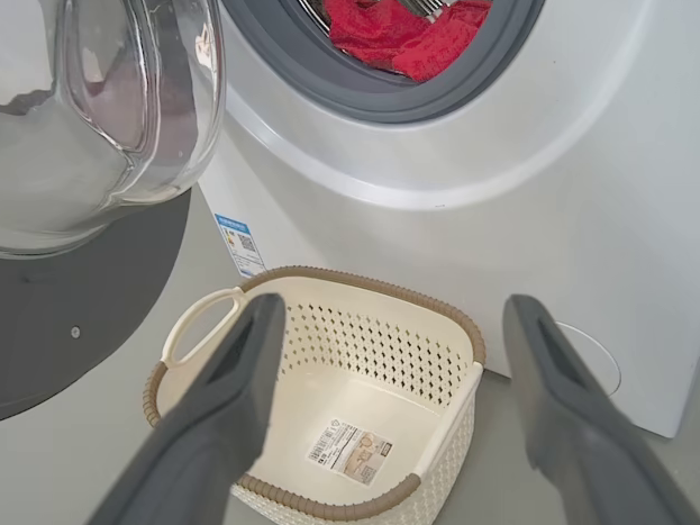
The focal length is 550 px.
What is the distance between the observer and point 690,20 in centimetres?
26.4

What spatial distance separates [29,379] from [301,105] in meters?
0.315

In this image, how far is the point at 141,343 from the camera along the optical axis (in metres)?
0.736

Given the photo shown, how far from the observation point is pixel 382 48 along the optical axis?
493 millimetres

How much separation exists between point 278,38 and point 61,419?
0.502 meters

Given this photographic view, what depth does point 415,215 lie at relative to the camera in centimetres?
48.2

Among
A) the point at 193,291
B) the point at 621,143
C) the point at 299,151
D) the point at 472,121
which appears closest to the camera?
the point at 621,143

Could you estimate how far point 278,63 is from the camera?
49.2 centimetres

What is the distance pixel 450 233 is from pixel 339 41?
211 mm

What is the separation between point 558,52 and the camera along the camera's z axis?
1.093ft

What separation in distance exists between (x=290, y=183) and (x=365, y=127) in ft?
0.389

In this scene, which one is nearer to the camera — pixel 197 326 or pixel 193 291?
pixel 197 326

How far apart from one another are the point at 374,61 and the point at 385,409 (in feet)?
1.139

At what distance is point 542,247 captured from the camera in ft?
1.375

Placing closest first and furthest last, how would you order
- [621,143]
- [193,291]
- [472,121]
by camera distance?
[621,143] → [472,121] → [193,291]

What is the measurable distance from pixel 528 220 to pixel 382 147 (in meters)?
0.145

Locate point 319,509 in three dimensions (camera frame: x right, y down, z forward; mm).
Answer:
(-20, 159, 371)

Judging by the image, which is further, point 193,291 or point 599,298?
point 193,291

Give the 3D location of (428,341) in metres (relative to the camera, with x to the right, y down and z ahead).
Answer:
(0.075, 0.074, 0.530)

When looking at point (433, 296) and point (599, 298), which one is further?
point (433, 296)

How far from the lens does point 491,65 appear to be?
364 millimetres

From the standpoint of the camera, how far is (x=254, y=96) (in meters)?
0.532

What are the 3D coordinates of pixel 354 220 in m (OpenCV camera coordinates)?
(0.004, -0.042, 0.540)
